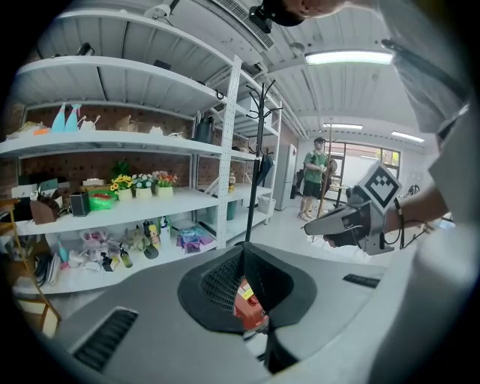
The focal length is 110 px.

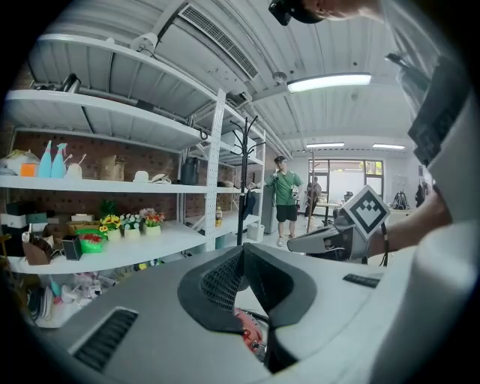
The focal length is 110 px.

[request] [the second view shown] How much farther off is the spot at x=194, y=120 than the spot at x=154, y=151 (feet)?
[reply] Something like 0.9 feet.
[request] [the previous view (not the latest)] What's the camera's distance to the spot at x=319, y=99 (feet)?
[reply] Roughly 6.7 feet from the viewpoint.
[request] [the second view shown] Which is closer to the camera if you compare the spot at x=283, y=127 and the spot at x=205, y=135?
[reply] Pretty sure it's the spot at x=205, y=135.
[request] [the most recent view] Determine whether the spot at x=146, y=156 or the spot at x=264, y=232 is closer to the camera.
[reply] Should be the spot at x=146, y=156.
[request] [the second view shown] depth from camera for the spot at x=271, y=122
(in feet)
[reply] 9.3 feet, roughly.
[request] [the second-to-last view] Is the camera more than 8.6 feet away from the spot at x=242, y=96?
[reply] nope
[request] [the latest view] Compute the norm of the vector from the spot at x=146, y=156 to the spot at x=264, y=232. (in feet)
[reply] I'd say 8.6 feet.
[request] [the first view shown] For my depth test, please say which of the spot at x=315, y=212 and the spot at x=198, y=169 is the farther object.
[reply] The more distant is the spot at x=315, y=212.
